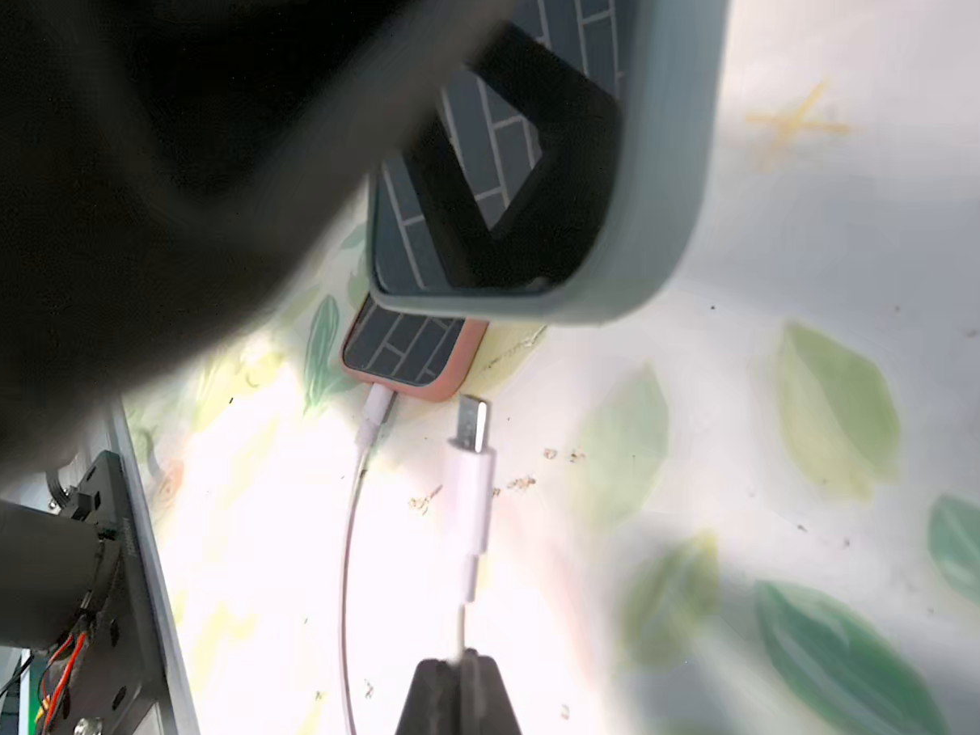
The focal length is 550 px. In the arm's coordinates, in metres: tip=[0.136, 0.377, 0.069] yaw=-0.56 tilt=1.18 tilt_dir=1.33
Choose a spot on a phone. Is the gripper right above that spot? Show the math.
Phone: pixel (411, 353)
Spot straight below the gripper: (593, 708)
Offset right in the picture ≈ -0.051 m
Offset up in the picture ≈ 0.114 m
Picture right, in the arm's axes = (cos(yaw), sin(yaw)) = (cos(-0.56), sin(-0.56)) = (0.847, -0.531)
Picture up, in the arm's axes = (-sin(yaw), cos(yaw)) = (0.531, 0.847)
Move = offset right × picture right + offset up × picture up = -0.051 × (0.847, -0.531) + 0.114 × (0.531, 0.847) = (0.017, 0.124) m
New position = tip + move = (0.136, 0.377) + (0.017, 0.124) = (0.153, 0.501) m
Distance to move = √(0.017² + 0.124²) = 0.125 m
Lined up (within 0.02 m)? 0.125 ≥ 0.02, so no
